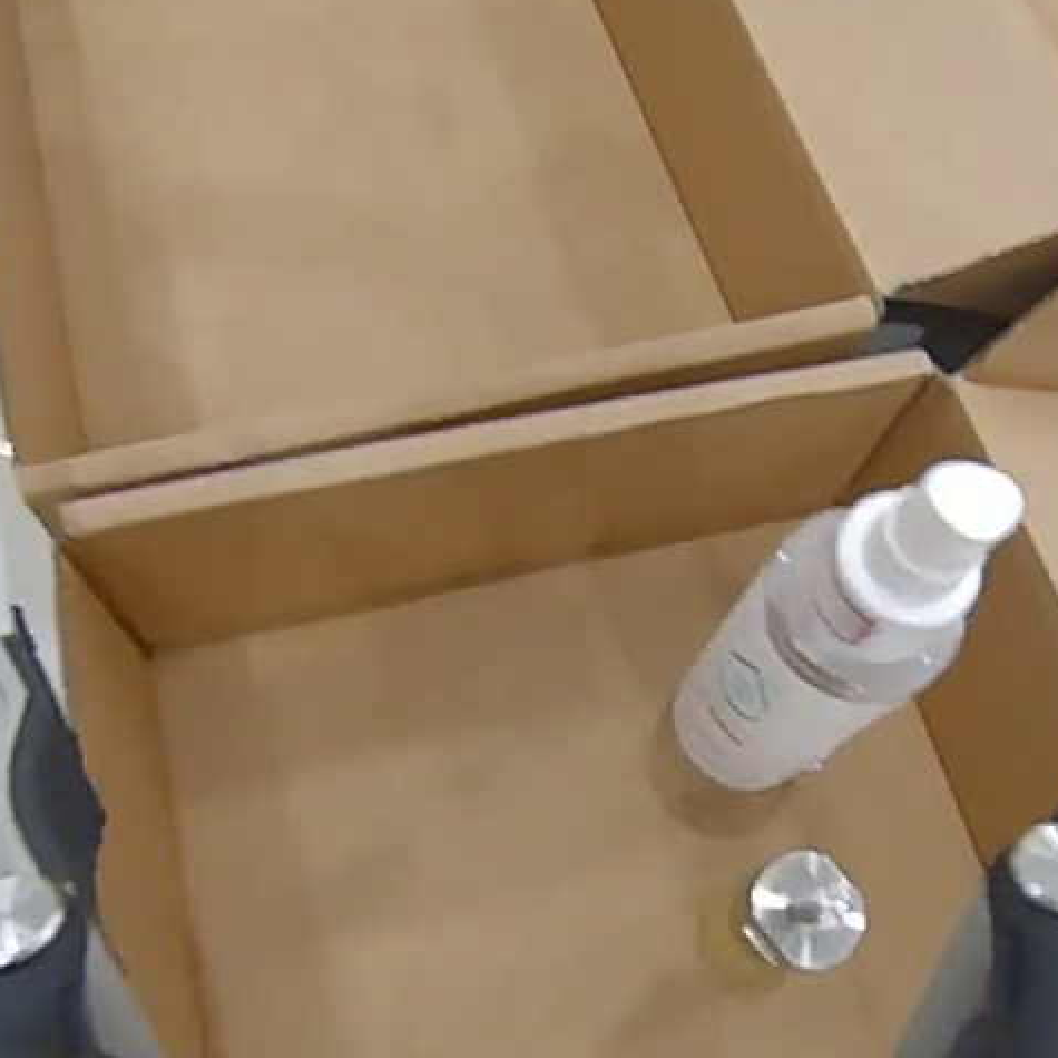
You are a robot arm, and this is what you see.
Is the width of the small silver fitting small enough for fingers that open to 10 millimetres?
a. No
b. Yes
a
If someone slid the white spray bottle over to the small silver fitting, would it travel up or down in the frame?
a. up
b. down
b
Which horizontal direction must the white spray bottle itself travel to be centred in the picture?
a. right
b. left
b
